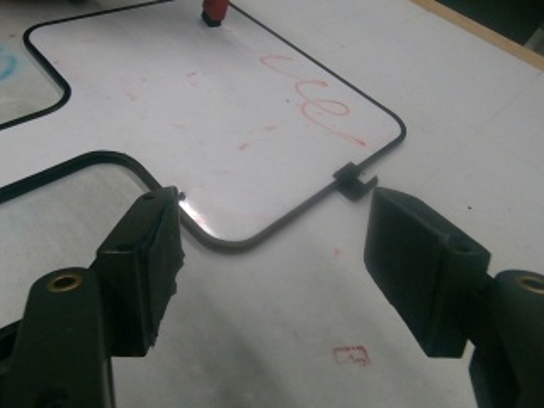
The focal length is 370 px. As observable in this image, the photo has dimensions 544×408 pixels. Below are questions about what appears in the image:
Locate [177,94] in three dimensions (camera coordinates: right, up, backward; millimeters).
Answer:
(-55, 64, -212)

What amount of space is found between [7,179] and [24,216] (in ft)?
0.065

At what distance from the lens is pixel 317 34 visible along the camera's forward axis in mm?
305

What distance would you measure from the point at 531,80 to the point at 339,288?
29.7 centimetres

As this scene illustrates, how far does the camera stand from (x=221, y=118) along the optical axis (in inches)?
8.16

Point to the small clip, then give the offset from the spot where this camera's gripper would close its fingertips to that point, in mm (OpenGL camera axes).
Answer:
[356, 181], offset (44, 19, -86)

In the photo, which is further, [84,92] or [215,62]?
[215,62]

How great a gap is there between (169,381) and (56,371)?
0.273ft

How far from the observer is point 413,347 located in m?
0.153

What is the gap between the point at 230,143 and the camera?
0.642 feet

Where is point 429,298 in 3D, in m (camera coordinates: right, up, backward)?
(0.033, -0.020, -0.081)

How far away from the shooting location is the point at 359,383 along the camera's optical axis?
0.454 ft

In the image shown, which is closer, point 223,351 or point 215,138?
point 223,351

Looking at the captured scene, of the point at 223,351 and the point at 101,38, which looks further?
the point at 101,38

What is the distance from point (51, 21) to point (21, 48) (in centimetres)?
3.4

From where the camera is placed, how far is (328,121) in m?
0.227

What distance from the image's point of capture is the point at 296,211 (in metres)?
0.178

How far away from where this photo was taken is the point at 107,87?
0.202 m
